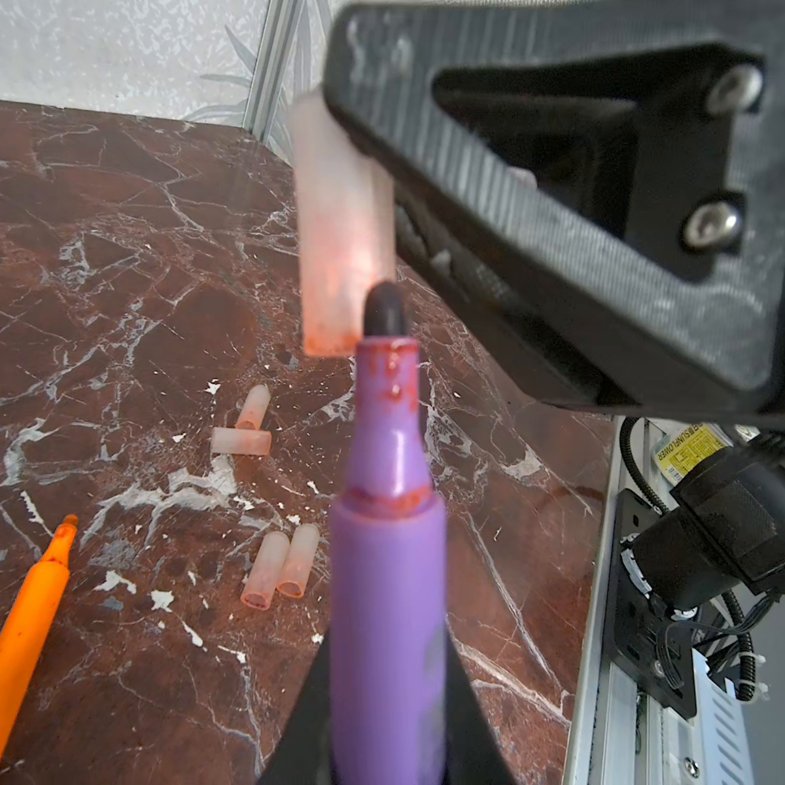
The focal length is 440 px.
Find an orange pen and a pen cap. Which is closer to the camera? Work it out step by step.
Orange pen: at (10, 672), depth ≈ 16.4 cm
Pen cap: at (341, 181), depth ≈ 6.6 cm
Depths: 6.6 < 16.4
Closer to the camera: pen cap
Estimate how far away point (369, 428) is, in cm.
5.6
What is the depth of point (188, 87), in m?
0.638
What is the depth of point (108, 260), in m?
0.356
